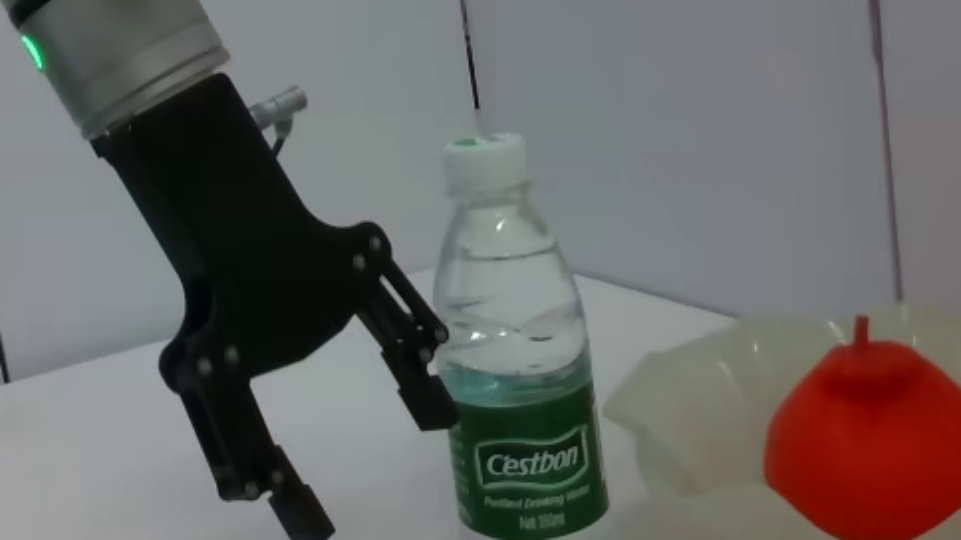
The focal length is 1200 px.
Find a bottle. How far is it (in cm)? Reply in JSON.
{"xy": [525, 405], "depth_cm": 45.1}
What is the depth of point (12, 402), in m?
0.816
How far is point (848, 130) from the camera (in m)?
0.664
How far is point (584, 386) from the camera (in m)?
0.462
